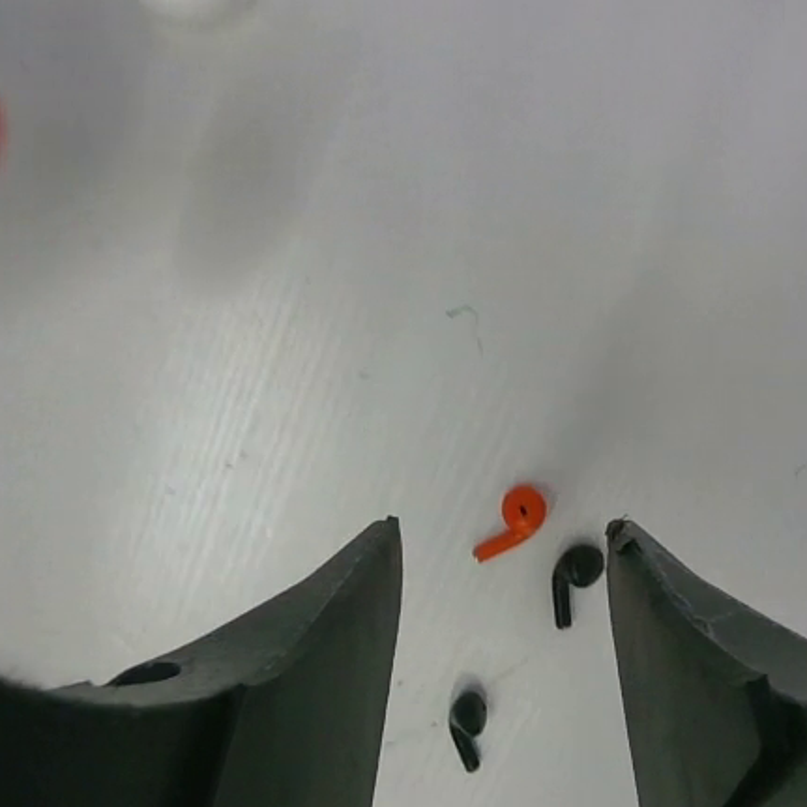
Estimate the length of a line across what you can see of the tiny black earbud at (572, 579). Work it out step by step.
Real span ≈ 2.8 cm
Edges: (554, 610), (593, 546)
Span in pixels = √((593 - 554)² + (610 - 546)²) = 75 px
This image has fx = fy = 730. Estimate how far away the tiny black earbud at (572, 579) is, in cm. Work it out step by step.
Distance = focal length · real span / span in pixels = 730 · 2.8 / 75 = 27.3 cm
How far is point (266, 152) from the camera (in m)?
0.24
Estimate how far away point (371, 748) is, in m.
0.12
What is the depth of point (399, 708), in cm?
27.0
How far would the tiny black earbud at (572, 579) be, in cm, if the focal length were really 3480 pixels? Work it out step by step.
Distance = focal length · real span / span in pixels = 3480 · 2.8 / 75 = 129.9 cm
